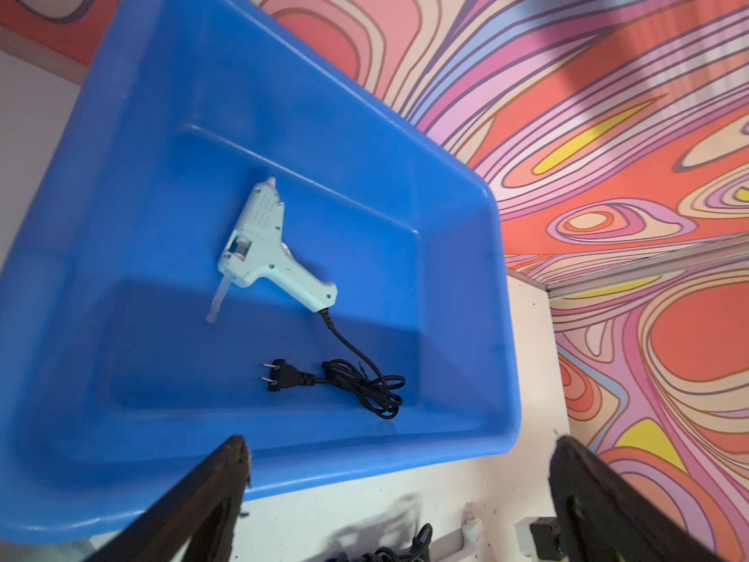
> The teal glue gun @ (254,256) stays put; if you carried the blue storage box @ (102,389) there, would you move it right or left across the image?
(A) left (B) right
B
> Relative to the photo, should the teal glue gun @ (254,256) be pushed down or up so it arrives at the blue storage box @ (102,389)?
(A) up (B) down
B
